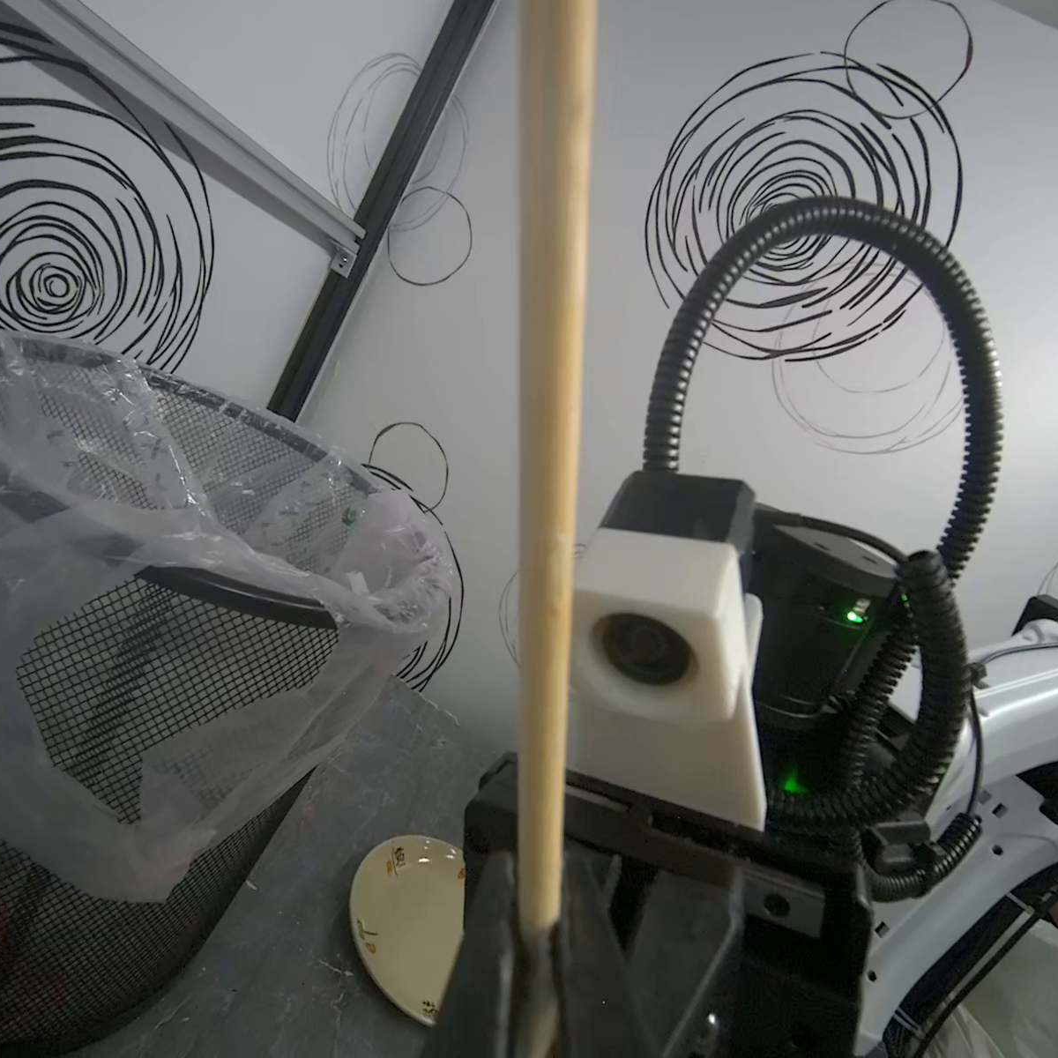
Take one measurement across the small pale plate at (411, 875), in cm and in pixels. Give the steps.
Physical span ≈ 12.4 cm
Opposite edges: (398, 1005), (411, 835)
Apparent span = √((411 - 398)² + (1005 - 835)²) = 170 px
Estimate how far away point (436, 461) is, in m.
0.782
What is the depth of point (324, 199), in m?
0.668
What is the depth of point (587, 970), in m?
0.067
